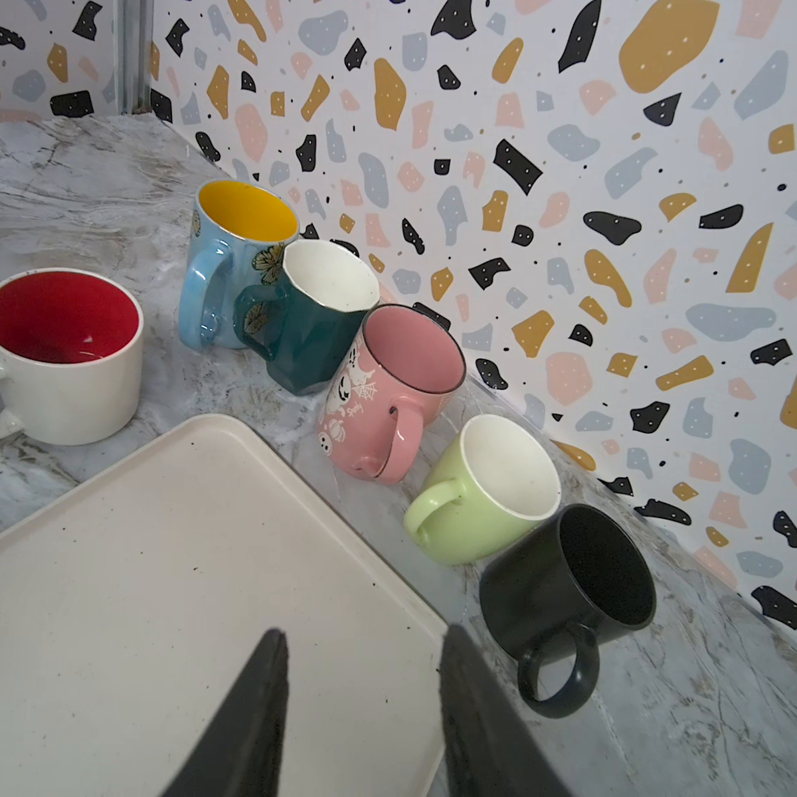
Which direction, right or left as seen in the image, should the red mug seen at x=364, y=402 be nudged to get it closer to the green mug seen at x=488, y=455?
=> right
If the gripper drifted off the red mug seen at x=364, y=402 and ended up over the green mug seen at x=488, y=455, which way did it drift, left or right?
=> right
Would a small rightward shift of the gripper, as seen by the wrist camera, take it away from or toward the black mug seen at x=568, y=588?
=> toward
